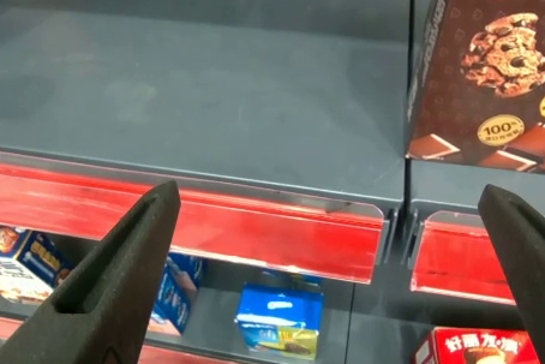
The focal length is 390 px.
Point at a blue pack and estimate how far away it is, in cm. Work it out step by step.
Pixel: (277, 320)
Edge pixels: (237, 315), (318, 326)
Apparent size = sqrt((318 - 237)**2 + (326 - 315)**2) = 82 px
Real size ~ 9.5 cm
Distance = focal length * real size / apparent size = 390 * 9.5 / 82 = 45.2 cm
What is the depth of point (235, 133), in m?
0.227
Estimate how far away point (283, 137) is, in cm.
22.4
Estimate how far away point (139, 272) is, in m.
0.092
